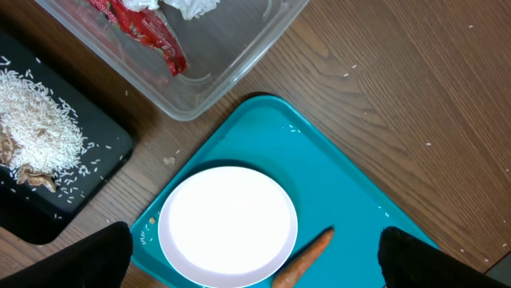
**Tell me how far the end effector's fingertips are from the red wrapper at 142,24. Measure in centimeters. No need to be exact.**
Approximately 26cm

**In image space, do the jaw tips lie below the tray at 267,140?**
Yes

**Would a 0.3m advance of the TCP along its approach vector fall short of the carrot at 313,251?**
No

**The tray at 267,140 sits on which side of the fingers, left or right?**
Right

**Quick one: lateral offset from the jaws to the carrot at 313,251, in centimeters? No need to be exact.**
8cm to the right

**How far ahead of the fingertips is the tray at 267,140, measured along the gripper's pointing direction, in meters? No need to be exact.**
Approximately 0.24m

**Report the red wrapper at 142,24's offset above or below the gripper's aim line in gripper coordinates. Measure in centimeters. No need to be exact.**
7cm up

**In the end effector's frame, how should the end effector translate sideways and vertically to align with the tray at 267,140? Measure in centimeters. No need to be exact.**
1cm to the right / 7cm down

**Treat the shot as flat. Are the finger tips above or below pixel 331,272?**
Above

